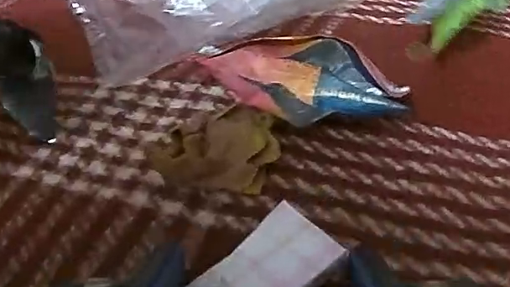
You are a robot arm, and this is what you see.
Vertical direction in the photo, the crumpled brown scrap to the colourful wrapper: up.
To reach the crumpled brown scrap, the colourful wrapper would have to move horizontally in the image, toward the left.
